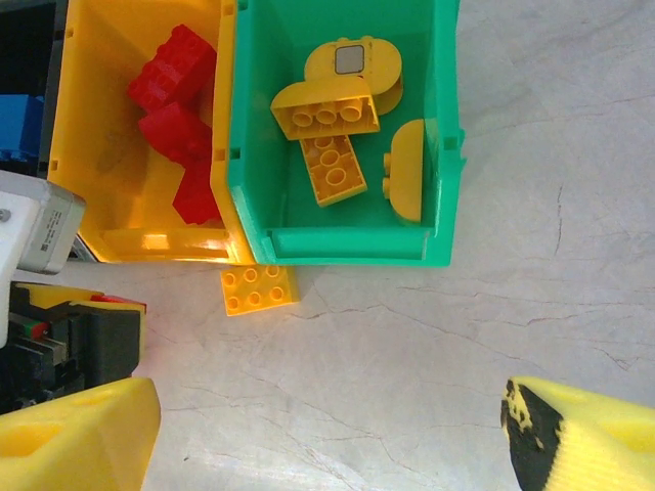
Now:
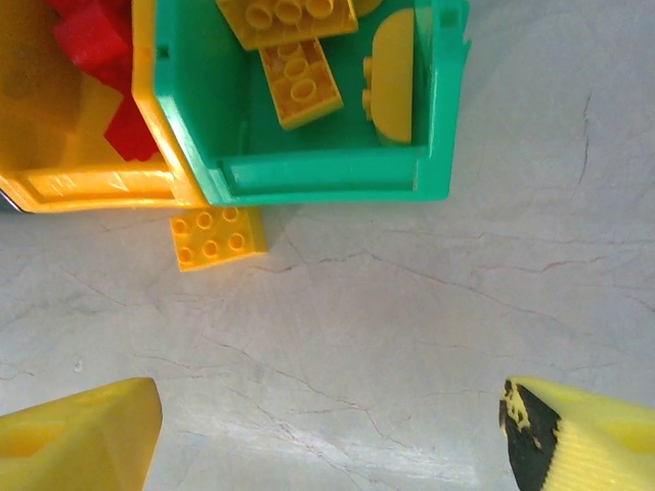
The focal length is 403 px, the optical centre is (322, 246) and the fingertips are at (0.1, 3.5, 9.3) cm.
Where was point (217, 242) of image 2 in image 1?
[260, 293]
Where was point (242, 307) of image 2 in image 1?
[276, 347]
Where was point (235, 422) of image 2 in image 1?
[267, 447]
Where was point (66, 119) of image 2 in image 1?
[135, 186]
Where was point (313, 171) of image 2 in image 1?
[343, 243]
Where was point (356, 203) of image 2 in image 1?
[375, 264]
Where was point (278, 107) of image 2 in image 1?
[316, 189]
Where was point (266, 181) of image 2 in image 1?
[305, 248]
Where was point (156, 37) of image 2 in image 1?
[230, 141]
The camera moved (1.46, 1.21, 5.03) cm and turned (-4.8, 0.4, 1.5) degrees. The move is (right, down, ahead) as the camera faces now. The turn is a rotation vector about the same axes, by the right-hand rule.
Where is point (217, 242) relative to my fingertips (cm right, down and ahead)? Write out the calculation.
Match in image 1: (260, 293)
Lens distortion: small
Without the rotation = (260, 293) rotated by (4.8, -0.4, -1.5) degrees = (258, 261)
Disparity in x = 258 − 217 = 41 px
Pixels from centre = 258 − 322 = -64 px
Depth = (focal length × move right − pixels from centre × move ahead) ÷ disparity = (403 × 1.46 − (-64) × 5.03) ÷ 41 = (588.38 − (-321.92)) ÷ 41 = 910.3 ÷ 41 = 22.2 cm
Right of the camera = (x − centre x) × depth ÷ focal length = (217 − 322) × 22.2 ÷ 403 = -5.8 cm
Down from the camera = (y − centre y) × depth ÷ focal length = (242 − 246) × 22.2 ÷ 403 = -0.2 cm
Offset = (right, down, depth) − fingertips = (-5.8, -0.2, 22.2) − (0.1, 3.5, 9.3) = (-5.9, -3.7, 12.9) cm
Between the fingers? no
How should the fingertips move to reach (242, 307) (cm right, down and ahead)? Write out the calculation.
Match in image 1: (276, 347)
Lens distortion: small
Without the rotation = (276, 347) rotated by (4.8, -0.4, -1.5) degrees = (276, 313)
Disparity in x = 276 − 242 = 34 px
Pixels from centre = 276 − 322 = -46 px
Depth = (focal length × move right − pixels from centre × move ahead) ÷ disparity = (403 × 1.46 − (-46) × 5.03) ÷ 34 = (588.38 − (-231.38)) ÷ 34 = 819.76 ÷ 34 = 24.1 cm
Right of the camera = (x − centre x) × depth ÷ focal length = (242 − 322) × 24.1 ÷ 403 = -4.8 cm
Down from the camera = (y − centre y) × depth ÷ focal length = (307 − 246) × 24.1 ÷ 403 = 3.6 cm
Offset = (right, down, depth) − fingertips = (-4.8, 3.6, 24.1) − (0.1, 3.5, 9.3) = (-4.9, 0.1, 14.8) cm
Between the fingers? no
